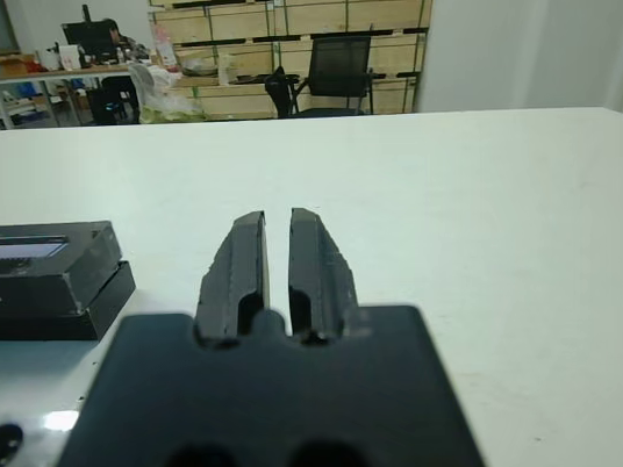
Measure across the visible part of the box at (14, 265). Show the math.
Real span ~ 6.3 cm
Opposite edges: (14, 225), (14, 339)
Apparent span = 339 - 225 = 114 px
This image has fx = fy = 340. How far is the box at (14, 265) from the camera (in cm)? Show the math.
Distance = focal length * real span / apparent span = 340 * 6.3 / 114 = 18.8 cm
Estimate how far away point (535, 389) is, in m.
0.149
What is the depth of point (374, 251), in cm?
25.1
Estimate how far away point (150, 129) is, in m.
0.673
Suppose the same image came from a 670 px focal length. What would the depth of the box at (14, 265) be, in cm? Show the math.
Distance = focal length * real span / apparent span = 670 * 6.3 / 114 = 37.0 cm
